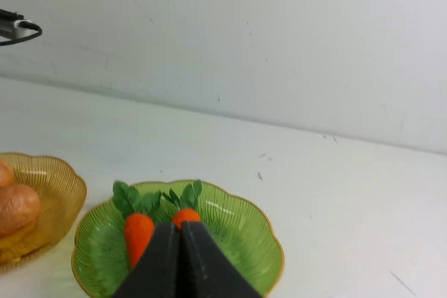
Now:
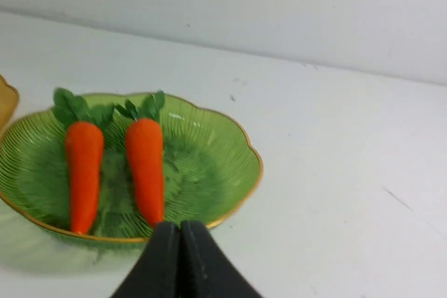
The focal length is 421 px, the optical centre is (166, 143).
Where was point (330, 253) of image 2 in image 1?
out of view
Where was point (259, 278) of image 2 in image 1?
out of view
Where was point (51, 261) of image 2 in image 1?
out of view
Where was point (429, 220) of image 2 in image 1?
out of view
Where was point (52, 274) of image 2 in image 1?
out of view
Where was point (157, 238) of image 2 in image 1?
on the gripper
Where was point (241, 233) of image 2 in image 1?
out of view
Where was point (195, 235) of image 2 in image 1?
on the gripper
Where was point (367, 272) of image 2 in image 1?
out of view
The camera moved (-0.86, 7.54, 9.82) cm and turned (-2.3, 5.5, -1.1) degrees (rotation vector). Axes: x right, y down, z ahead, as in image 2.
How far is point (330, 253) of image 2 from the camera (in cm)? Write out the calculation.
Same point in image 1: out of view, so can't triangulate
Estimated depth ≈ 30.7 cm
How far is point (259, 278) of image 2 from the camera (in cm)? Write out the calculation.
Same point in image 1: out of view, so can't triangulate
Estimated depth ≈ 28.1 cm
